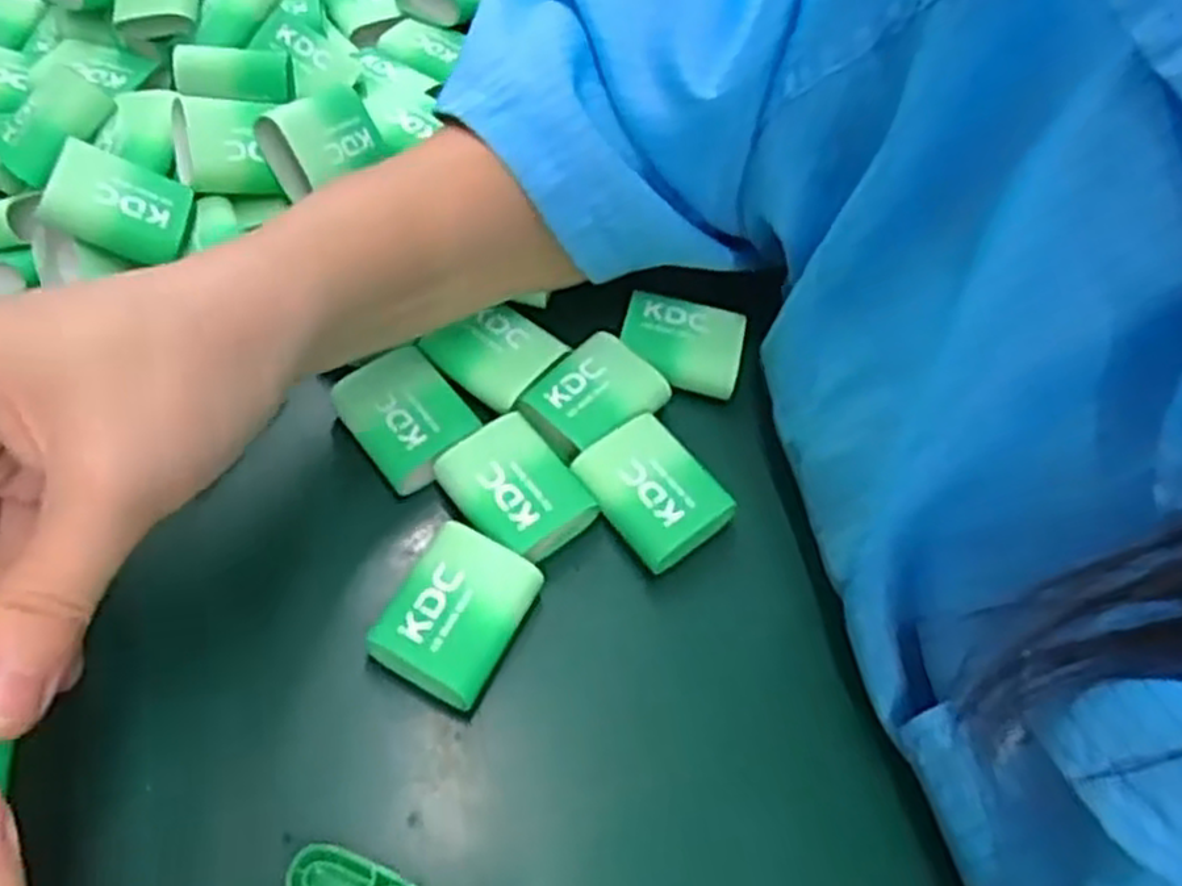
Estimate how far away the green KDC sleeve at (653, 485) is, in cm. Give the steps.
Edge pixels: (610, 433), (701, 546)
Actual span ≈ 4.5 cm
Span in the image = √((701 - 610)² + (546 - 433)²) = 145 px
Focal length ≈ 940 px
Depth = focal length · actual span / span in the image = 940 · 4.5 / 145 = 29.2 cm
